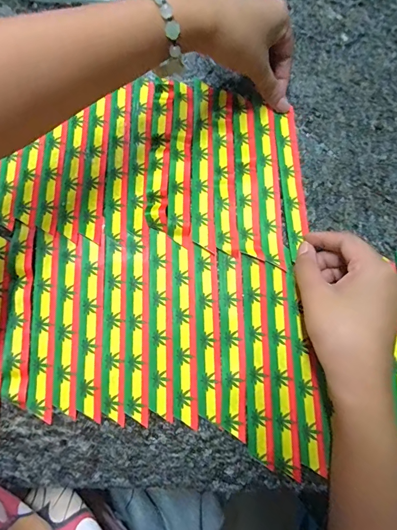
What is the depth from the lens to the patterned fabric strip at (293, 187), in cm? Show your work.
Opposite edges: (279, 114), (294, 260)
True size across the view ≈ 13.6 cm
Apparent size = √((294 − 279)² + (260 − 114)²) = 147 px
Focal length ≈ 350 px
Distance = focal length × true size ÷ apparent size = 350 × 13.6 ÷ 147 = 32.4 cm
